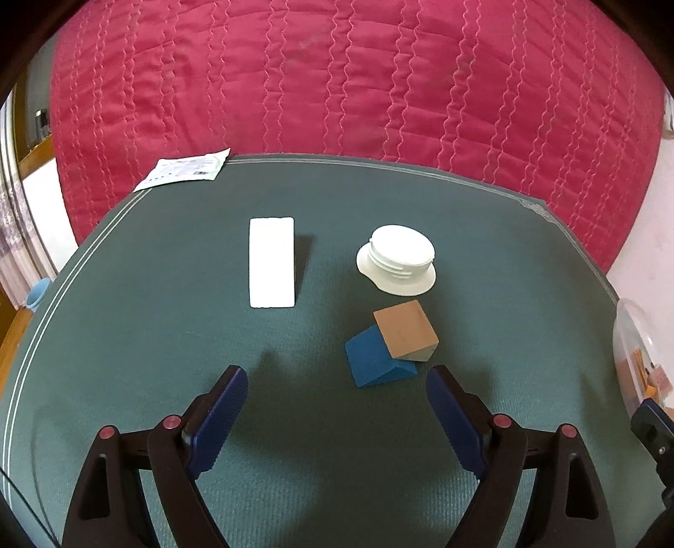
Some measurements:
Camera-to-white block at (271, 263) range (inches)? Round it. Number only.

6

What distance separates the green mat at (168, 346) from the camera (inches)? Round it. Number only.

6

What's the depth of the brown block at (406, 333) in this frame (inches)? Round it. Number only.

5

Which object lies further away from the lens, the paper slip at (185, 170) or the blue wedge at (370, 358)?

paper slip

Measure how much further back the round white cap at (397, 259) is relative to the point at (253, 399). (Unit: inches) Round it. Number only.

2

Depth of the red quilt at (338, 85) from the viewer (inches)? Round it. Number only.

12

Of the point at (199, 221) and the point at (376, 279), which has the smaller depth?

point at (376, 279)

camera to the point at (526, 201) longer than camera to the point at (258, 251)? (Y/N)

Y

